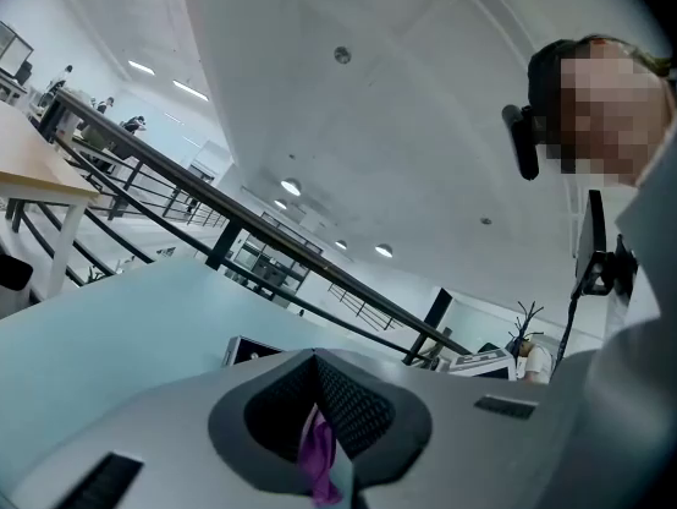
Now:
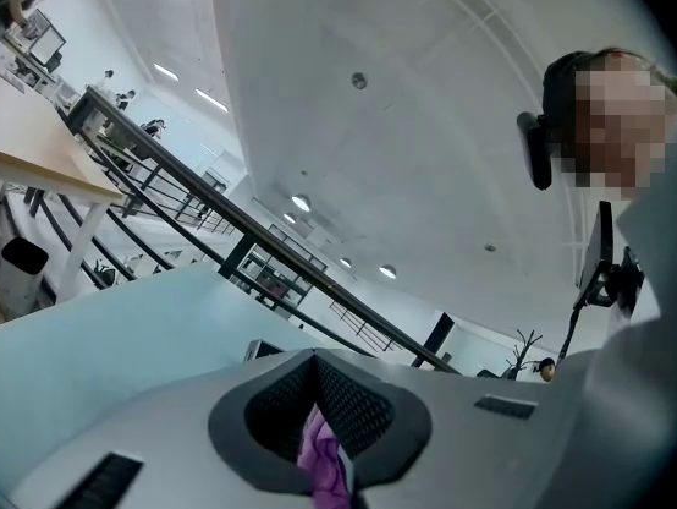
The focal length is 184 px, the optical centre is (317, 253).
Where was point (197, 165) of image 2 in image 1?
[181, 159]
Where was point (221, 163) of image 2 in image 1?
[206, 154]
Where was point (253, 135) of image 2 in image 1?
[236, 121]
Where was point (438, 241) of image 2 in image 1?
[432, 217]
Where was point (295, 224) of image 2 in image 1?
[286, 210]
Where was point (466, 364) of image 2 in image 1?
[467, 337]
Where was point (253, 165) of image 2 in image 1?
[239, 153]
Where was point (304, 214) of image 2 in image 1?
[295, 199]
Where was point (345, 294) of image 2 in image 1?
[342, 275]
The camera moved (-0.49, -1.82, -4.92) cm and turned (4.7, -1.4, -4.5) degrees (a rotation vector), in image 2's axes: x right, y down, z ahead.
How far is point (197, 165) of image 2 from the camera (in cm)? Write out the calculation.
Same point in image 1: (181, 159)
Lens distortion: too large to triangulate
Depth ≈ 424.0 cm
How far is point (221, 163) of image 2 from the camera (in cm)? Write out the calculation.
Same point in image 1: (206, 154)
Lens distortion: too large to triangulate
Depth ≈ 468.8 cm
